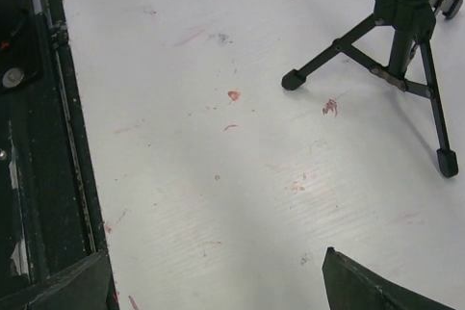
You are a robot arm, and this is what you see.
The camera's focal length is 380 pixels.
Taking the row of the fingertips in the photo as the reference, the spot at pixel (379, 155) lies above it.
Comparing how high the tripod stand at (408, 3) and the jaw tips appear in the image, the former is higher.
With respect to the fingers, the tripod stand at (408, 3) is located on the right.
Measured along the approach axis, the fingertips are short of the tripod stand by 17 cm.
